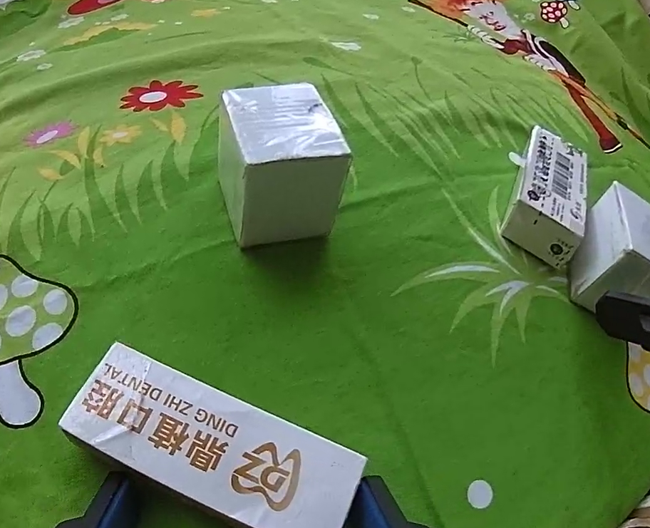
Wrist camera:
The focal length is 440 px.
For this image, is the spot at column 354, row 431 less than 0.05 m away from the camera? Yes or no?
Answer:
No
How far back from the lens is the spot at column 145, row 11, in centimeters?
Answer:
~27.5 cm
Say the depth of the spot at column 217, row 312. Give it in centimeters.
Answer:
~14.1 cm
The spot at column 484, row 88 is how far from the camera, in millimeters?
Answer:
~270 mm
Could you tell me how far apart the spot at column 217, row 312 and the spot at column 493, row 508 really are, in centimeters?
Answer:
~11.3 cm
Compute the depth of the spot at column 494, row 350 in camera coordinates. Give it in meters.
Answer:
~0.153 m
